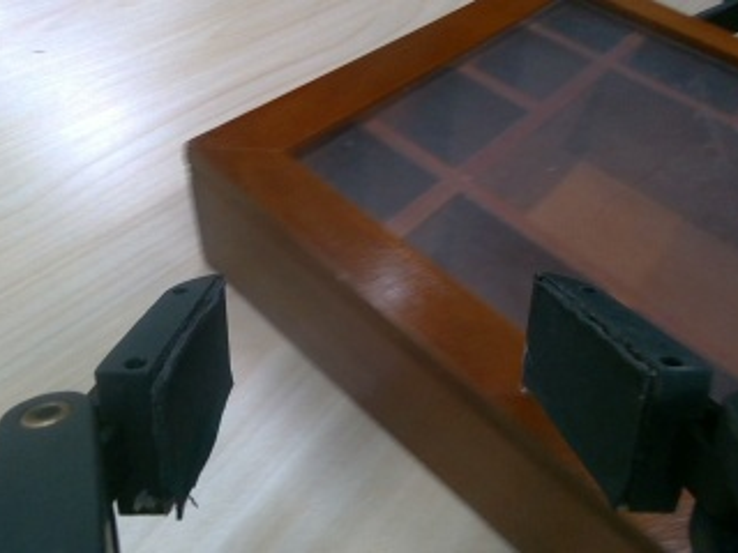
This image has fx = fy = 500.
[request] Which lies at the greater depth: the spot at 409,448 or the spot at 593,376? Reply in plain English.
[reply] That would be the spot at 409,448.
[request] Say which is more distant from the camera: the spot at 86,247 or the box seen at 441,286. Reply in plain English.
[reply] The farther one is the spot at 86,247.
[request] Please estimate how far the box seen at 441,286 lies from the spot at 409,448. (Unit: centimetres) Reply in plain English.
[reply] ~6.0 cm
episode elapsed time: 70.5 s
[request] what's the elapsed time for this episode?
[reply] 70.5 s
[request] Nearer to camera: the spot at 397,183, or the spot at 437,56? Reply in plain English.
[reply] It looks like the spot at 397,183 is nearer.
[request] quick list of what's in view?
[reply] wooden box with clear-paned lid, pale wood-look surface, dark gripper jaws
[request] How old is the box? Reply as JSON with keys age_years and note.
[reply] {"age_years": null, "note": "can't tell from a photo"}
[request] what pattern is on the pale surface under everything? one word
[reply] woodgrain
